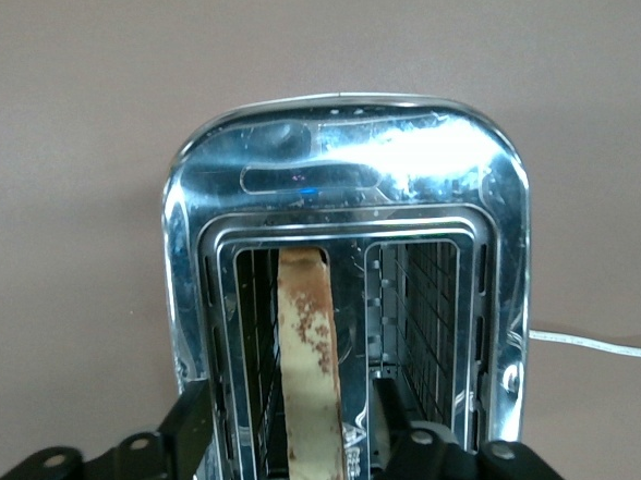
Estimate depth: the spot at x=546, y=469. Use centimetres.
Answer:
9.7 centimetres
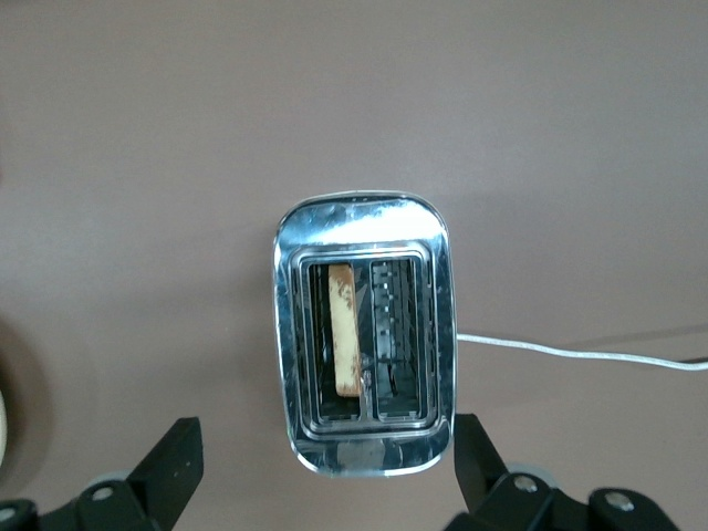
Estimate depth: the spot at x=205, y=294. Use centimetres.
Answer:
54.3 centimetres
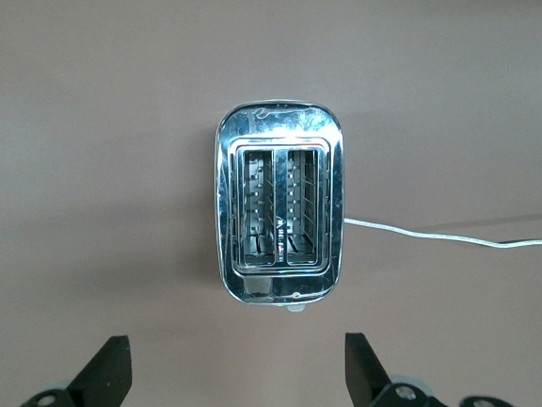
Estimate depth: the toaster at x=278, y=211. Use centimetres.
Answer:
43.8 centimetres
